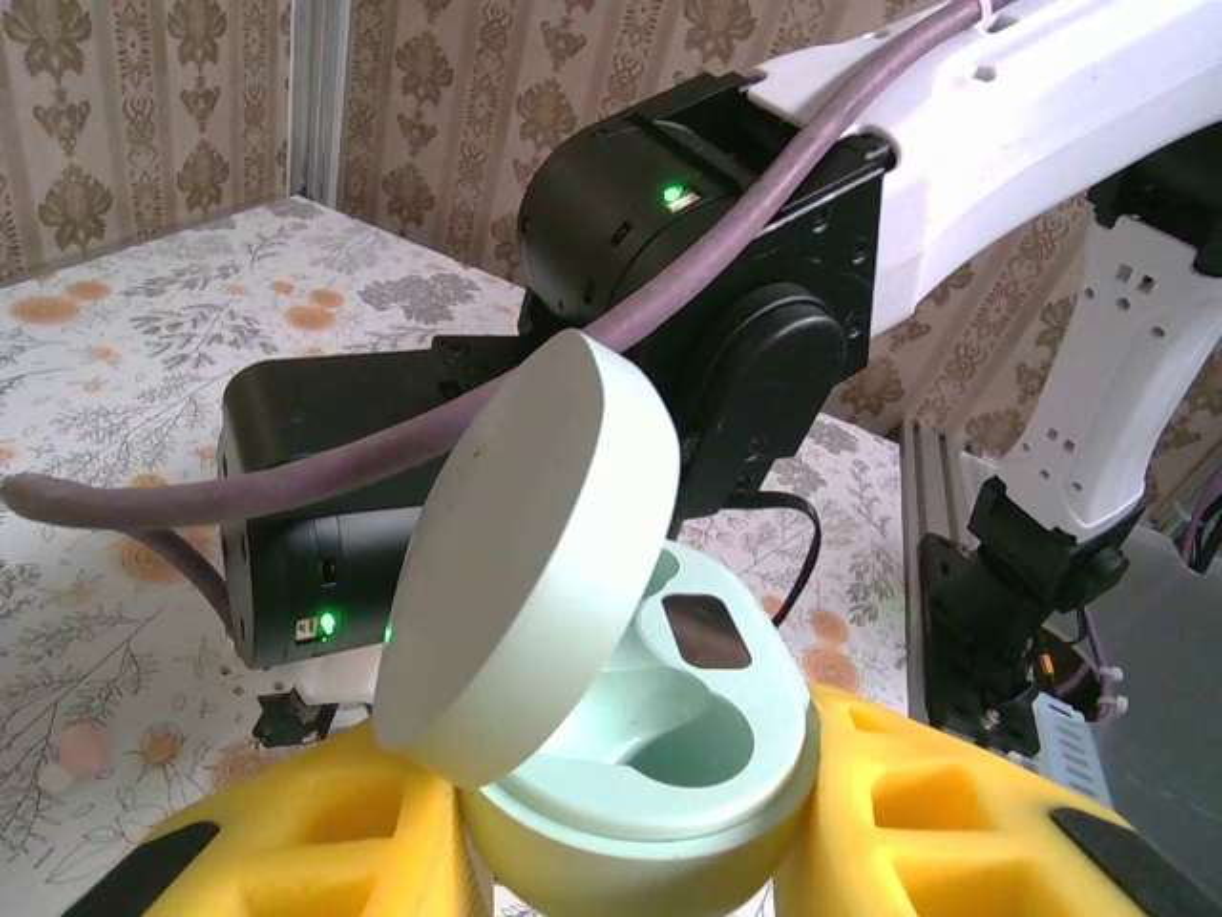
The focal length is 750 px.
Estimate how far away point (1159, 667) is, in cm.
58.0
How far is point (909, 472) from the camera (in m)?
0.715
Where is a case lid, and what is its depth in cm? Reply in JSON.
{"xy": [545, 520], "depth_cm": 6.3}
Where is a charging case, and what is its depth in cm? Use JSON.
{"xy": [524, 650], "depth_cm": 5.9}
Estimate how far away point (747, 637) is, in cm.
8.4
